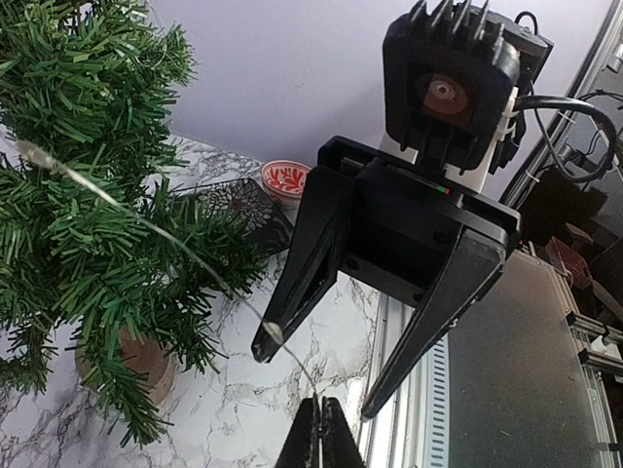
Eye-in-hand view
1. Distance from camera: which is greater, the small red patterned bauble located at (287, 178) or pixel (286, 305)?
the small red patterned bauble located at (287, 178)
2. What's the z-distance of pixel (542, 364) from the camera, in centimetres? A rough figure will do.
The depth is 50 cm.
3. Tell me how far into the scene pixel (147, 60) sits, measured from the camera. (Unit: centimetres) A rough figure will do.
I'd say 13 cm.
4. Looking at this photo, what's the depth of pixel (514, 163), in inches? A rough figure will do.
Roughly 26 in.
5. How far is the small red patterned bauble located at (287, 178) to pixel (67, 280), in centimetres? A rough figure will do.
Roughly 55 cm in a straight line.
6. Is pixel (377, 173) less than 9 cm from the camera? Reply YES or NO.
NO.
